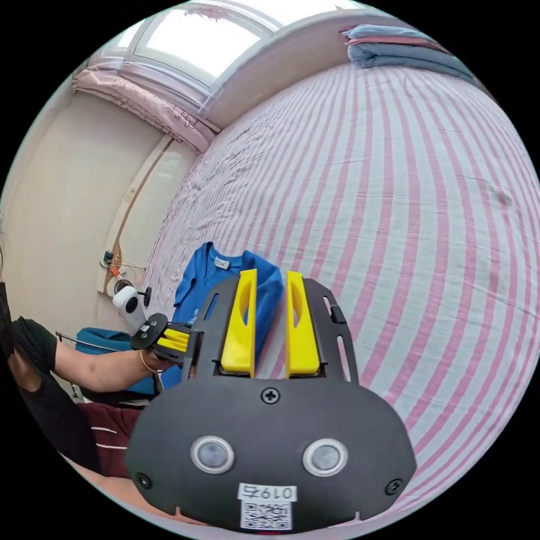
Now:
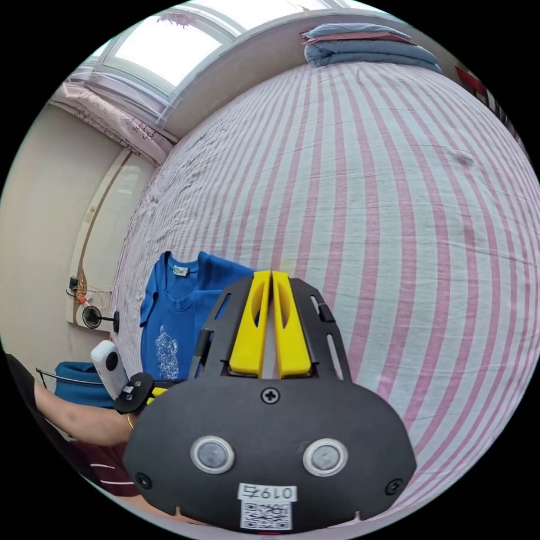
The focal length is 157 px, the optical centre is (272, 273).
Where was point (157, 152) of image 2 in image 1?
[199, 141]
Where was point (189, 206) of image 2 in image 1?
[233, 201]
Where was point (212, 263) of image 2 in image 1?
[256, 262]
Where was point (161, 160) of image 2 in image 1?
[204, 148]
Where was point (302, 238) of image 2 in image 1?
[343, 256]
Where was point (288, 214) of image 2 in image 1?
[333, 230]
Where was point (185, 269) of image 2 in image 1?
[226, 263]
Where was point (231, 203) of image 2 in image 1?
[277, 207]
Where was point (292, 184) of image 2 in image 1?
[339, 199]
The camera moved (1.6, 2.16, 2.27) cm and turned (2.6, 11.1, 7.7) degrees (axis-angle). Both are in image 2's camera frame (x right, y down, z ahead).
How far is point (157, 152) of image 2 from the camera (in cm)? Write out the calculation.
Same point in image 1: (199, 141)
Lens distortion: too large to triangulate
Depth by eye ~ 123.1 cm
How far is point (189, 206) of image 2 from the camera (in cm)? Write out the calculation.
Same point in image 1: (233, 201)
Lens distortion: too large to triangulate
Depth by eye ~ 44.8 cm
